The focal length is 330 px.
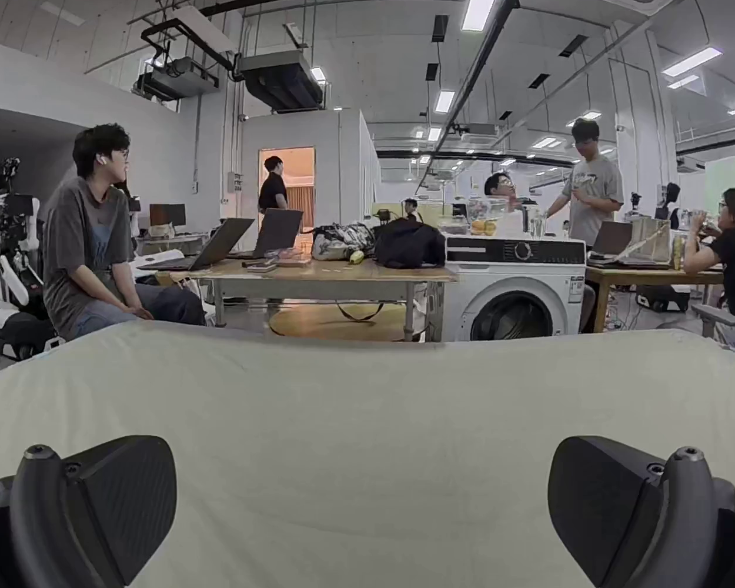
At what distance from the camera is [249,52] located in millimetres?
5000

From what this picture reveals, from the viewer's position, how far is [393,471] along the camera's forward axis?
0.39 metres

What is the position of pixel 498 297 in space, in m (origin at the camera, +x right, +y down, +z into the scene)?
(0.491, 0.016, 1.201)

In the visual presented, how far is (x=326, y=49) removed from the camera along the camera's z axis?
6.06 metres

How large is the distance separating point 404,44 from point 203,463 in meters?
8.14

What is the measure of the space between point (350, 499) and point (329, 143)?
245.56 inches

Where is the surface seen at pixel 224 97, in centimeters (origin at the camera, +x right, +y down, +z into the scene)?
(-258.8, -354.9, 503.9)

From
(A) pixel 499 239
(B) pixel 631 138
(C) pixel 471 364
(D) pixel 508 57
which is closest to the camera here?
(C) pixel 471 364

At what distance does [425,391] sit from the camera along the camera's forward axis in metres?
0.62

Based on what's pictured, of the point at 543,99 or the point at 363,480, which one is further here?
the point at 543,99

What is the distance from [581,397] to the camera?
53.8 centimetres

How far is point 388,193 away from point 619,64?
5.90 meters

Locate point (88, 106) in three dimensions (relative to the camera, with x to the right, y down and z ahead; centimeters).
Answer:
(-376.6, -247.7, 297.5)

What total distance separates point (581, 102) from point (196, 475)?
29.277 ft

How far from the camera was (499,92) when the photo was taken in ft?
23.35

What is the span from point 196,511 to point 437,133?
8416 millimetres

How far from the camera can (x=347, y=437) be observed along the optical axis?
46.2 cm

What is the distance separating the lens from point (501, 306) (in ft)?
4.02

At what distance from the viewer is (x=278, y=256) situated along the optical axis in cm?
123.8

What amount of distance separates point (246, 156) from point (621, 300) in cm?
669.7

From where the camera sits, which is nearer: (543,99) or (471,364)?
(471,364)

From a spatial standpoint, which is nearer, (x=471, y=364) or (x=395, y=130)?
(x=471, y=364)

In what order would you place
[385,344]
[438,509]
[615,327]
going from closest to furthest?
1. [438,509]
2. [385,344]
3. [615,327]
